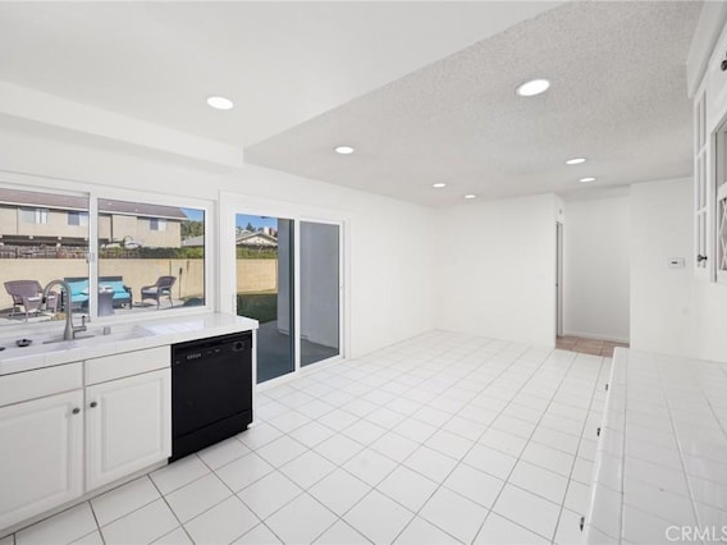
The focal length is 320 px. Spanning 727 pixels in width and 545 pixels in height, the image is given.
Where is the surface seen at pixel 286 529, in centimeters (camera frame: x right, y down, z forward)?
(-42, 138, 172)

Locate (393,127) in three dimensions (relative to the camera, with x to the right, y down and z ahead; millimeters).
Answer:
(220, -1106, 2465)

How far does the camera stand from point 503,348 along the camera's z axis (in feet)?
16.8

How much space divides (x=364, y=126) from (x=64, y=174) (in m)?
2.19

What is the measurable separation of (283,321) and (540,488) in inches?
113

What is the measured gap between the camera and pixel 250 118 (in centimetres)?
229

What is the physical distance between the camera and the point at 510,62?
1.69 metres

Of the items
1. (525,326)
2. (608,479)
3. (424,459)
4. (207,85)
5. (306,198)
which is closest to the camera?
(608,479)

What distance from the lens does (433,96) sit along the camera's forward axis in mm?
2022

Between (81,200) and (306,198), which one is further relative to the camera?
(306,198)

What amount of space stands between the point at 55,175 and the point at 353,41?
7.44 feet

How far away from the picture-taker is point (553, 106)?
2200mm

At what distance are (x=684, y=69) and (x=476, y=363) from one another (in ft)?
11.5

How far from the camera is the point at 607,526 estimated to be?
787 millimetres

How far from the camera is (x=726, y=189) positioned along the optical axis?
1.21 m

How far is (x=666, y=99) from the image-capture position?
7.03 feet

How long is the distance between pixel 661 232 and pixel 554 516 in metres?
4.07

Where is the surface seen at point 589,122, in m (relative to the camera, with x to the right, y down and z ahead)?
(1.66, -1.11, 2.46)

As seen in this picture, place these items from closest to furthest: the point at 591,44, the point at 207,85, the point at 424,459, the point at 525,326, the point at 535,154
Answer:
1. the point at 591,44
2. the point at 207,85
3. the point at 424,459
4. the point at 535,154
5. the point at 525,326

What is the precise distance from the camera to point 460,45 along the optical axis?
152 centimetres

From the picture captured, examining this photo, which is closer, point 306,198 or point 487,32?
point 487,32

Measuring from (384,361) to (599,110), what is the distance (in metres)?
3.51
